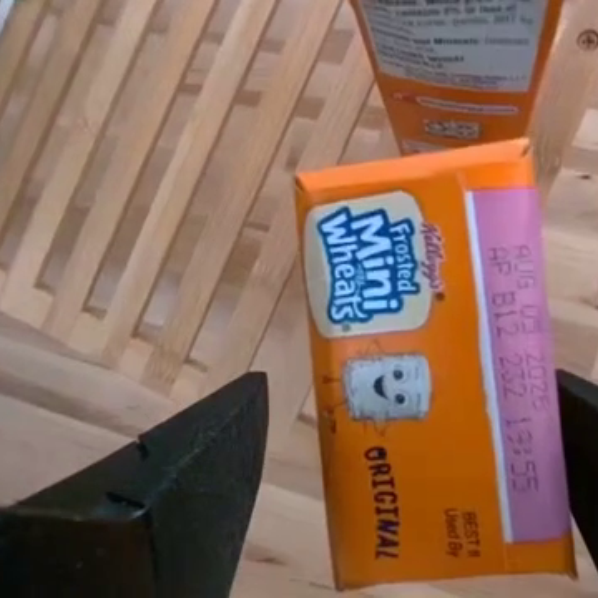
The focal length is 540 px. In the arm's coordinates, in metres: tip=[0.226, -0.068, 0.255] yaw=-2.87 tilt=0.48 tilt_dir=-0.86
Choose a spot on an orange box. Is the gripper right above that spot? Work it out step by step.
Orange box: at (432, 366)
Spot straight below the gripper: (412, 391)
Error right in the image ≈ 0.007 m
Error up in the image ≈ 0.006 m
Image right, in the arm's axes = (cos(yaw), sin(yaw)) = (cos(-2.87), sin(-2.87)) = (-0.963, -0.268)
Image up, in the arm's axes = (-sin(yaw), cos(yaw)) = (0.268, -0.963)
Move = error right × image right + error up × image up = 0.007 × (-0.963, -0.268) + 0.006 × (0.268, -0.963) = (-0.005, -0.008) m
Target = tip + move = (0.226, -0.068) + (-0.005, -0.008) = (0.221, -0.076) m
Distance to move = √((-0.005)² + (-0.008)²) = 0.009 m
Lined up (within 0.02 m)? 0.009 < 0.02, so yes
